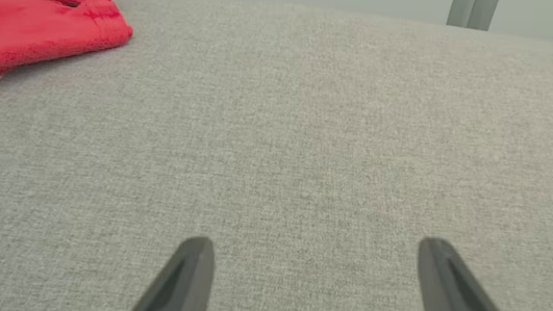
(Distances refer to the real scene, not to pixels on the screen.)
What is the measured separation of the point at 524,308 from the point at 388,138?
4.54 inches

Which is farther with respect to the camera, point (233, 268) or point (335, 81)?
point (335, 81)

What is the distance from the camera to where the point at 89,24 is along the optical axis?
1.127 ft

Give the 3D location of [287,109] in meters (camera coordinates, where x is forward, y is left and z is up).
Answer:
(0.291, -0.008, 0.026)

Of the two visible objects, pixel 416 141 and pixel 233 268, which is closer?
pixel 233 268

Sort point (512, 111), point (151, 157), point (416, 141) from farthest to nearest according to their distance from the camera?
point (512, 111) → point (416, 141) → point (151, 157)

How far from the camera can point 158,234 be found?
0.211 metres

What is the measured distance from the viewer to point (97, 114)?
276 millimetres

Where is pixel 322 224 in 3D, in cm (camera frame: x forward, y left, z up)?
(22.1, -2.1, -3.0)

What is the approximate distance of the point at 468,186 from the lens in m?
0.247

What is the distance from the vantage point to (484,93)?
32.9cm

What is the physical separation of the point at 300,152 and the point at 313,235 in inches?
2.27

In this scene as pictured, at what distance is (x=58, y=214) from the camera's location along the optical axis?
21.7 cm

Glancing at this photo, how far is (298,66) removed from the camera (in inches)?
13.38

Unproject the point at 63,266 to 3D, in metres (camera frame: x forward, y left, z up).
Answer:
(0.196, 0.082, -0.043)

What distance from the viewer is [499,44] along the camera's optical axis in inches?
16.64

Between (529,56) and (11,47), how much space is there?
14.20 inches

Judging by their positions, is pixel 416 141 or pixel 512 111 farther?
pixel 512 111

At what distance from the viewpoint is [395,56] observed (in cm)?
36.8

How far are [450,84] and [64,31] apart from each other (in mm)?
244

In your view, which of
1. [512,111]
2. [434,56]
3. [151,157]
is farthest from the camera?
[434,56]

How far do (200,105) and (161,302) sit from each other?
21.1cm

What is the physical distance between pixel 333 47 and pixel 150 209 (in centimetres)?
20.3
